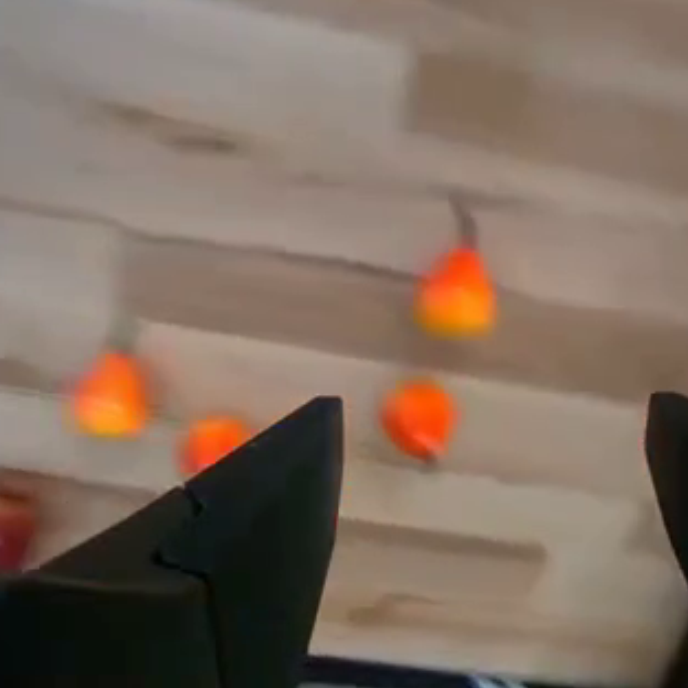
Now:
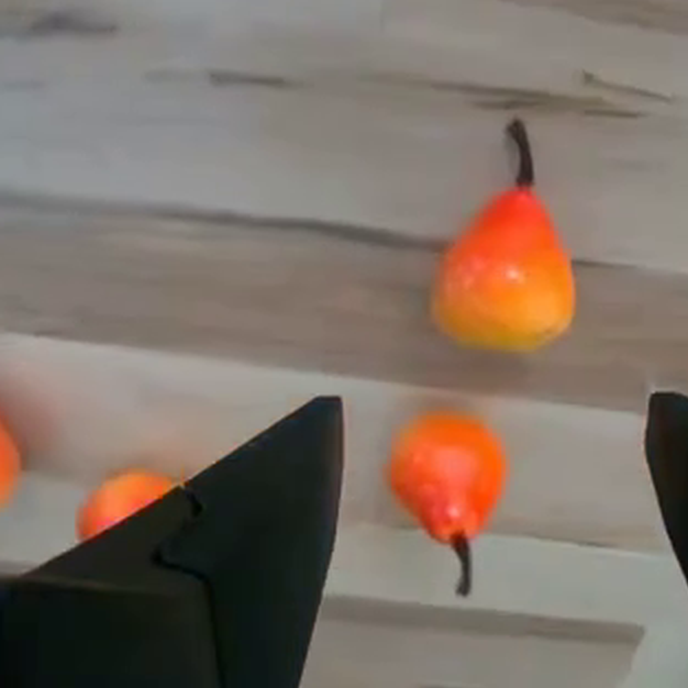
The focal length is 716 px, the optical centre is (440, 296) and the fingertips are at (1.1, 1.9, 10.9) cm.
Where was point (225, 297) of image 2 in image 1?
[290, 304]
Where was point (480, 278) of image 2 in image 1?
[441, 298]
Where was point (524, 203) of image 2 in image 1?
[468, 256]
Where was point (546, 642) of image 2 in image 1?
[478, 559]
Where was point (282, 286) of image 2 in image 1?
[324, 298]
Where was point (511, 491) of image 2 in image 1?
[458, 439]
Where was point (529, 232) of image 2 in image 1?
[471, 273]
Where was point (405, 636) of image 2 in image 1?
[383, 551]
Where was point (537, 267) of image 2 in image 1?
[475, 293]
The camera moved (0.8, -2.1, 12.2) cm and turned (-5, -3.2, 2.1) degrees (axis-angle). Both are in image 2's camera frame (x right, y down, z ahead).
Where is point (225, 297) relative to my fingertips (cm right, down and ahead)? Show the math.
Same point in image 1: (290, 304)
Lens distortion: small
With the camera's turn undone = (290, 304) rotated by (5, 3.2, -2.1) degrees = (330, 246)
Shift in x = 330 - 225 = 105 px
Pixels from centre = 330 - 440 = -110 px
Depth = (focal length * move right - pixels from centre * move ahead) / shift = (716 * 0.8 - (-110) * 12.2) / 105 = (572.8 - (-1342)) / 105 = 1914.8 / 105 = 18.2 cm
Right of the camera = (x - centre x) * depth / focal length = (225 - 440) * 18.2 / 716 = -5.5 cm
Down from the camera = (y - centre y) * depth / focal length = (297 - 296) * 18.2 / 716 = 0.0 cm
Offset = (right, down, depth) - fingertips = (-5.5, 0.0, 18.2) - (1.1, 1.9, 10.9) = (-6.6, -1.9, 7.3) cm
Between the fingers? no
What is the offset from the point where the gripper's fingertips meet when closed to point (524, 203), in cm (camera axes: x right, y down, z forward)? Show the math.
Same point in image 1: (468, 256)
Lens distortion: small, but the point shifts too little to triangulate reliably
Estimated depth: about 15.8 cm
Right of the camera = (x - centre x) * depth / focal length = (524 - 440) * 15.8 / 716 = 1.9 cm
Down from the camera = (y - centre y) * depth / focal length = (203 - 296) * 15.8 / 716 = -2.1 cm
Offset = (right, down, depth) - fingertips = (1.9, -2.1, 15.8) - (1.1, 1.9, 10.9) = (0.8, -4.0, 4.9) cm
Between the fingers? no
